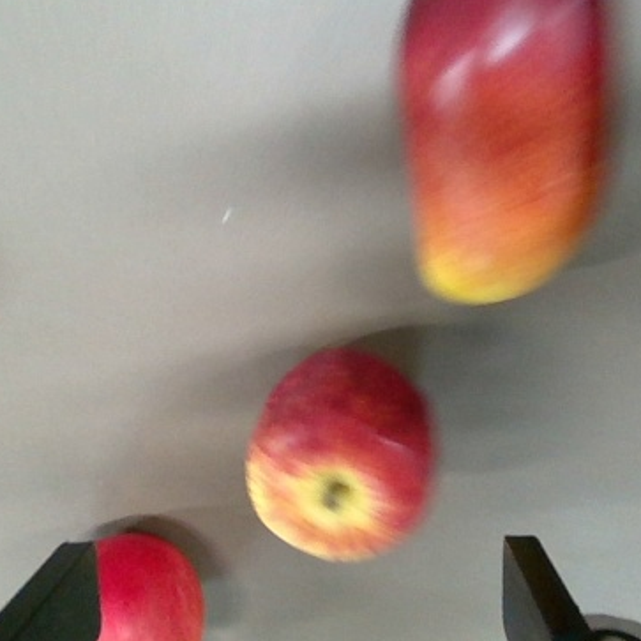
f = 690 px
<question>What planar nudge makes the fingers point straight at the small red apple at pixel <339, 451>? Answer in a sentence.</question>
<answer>Relative to where the gripper currently aims, the small red apple at pixel <339, 451> lies 0.3in right and 0.3in up.</answer>
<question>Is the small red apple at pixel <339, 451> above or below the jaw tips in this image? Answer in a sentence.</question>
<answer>The small red apple at pixel <339, 451> appears above the jaw tips in the image.</answer>
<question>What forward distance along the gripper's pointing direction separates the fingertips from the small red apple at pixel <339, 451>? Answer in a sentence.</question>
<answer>The axial distance from the jaws to the small red apple at pixel <339, 451> is 2.3in.</answer>
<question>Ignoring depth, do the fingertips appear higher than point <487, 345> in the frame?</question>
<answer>No.</answer>
